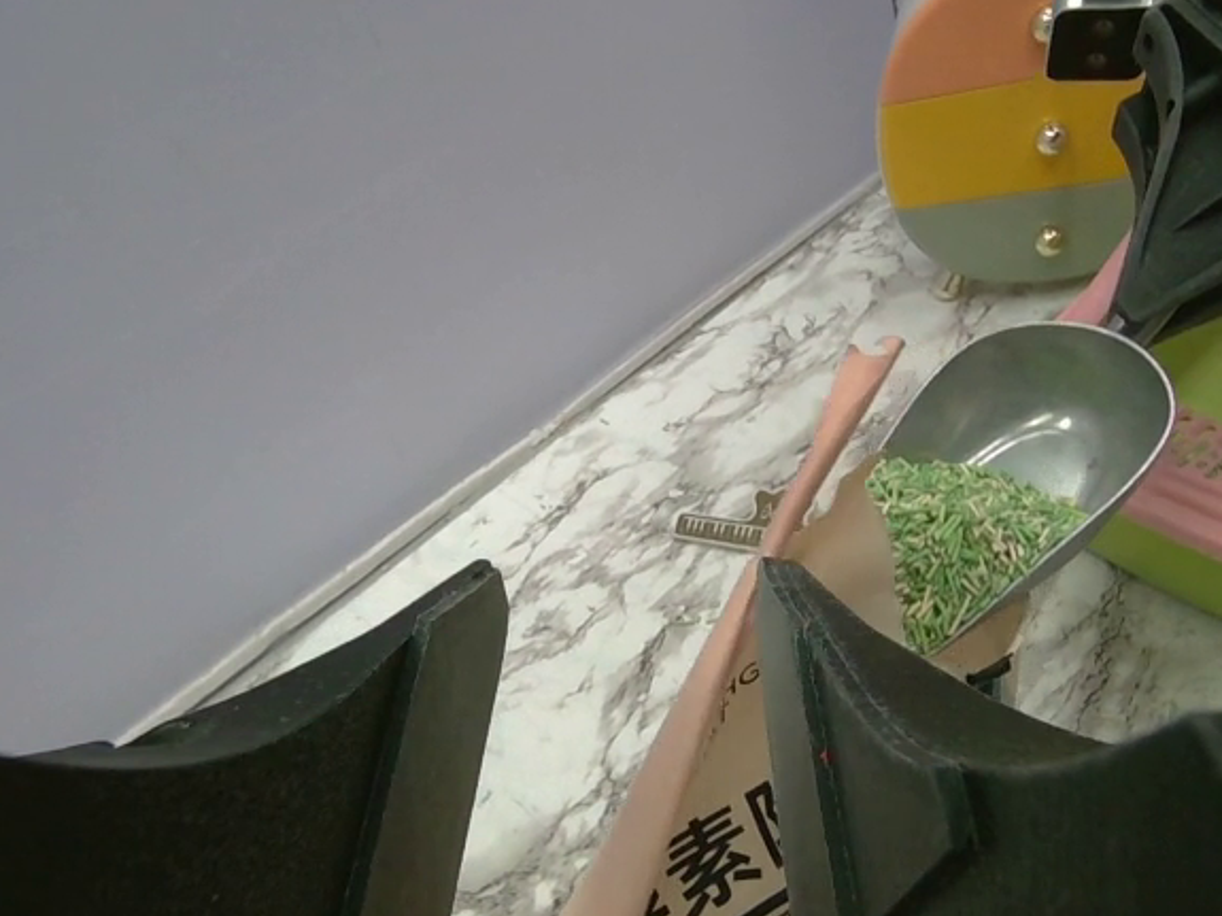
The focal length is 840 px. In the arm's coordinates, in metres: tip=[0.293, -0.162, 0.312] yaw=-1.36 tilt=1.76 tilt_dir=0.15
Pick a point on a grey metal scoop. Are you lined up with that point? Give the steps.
Grey metal scoop: at (1055, 404)
Where the gripper would land if it went straight down: (741, 817)
Gap right in the picture ≈ 0.126 m
Gap up in the picture ≈ 0.145 m
Picture right, in the arm's axes = (cos(yaw), sin(yaw)) = (cos(-1.36), sin(-1.36)) = (0.209, -0.978)
Picture up, in the arm's axes = (-sin(yaw), cos(yaw)) = (0.978, 0.209)
Move = gap right × picture right + gap up × picture up = 0.126 × (0.209, -0.978) + 0.145 × (0.978, 0.209) = (0.168, -0.093) m
Goal = tip + move = (0.293, -0.162) + (0.168, -0.093) = (0.461, -0.255) m
Distance to move = √(0.168² + (-0.093)²) = 0.192 m
Lined up (within 0.02 m)? 0.192 ≥ 0.02, so no
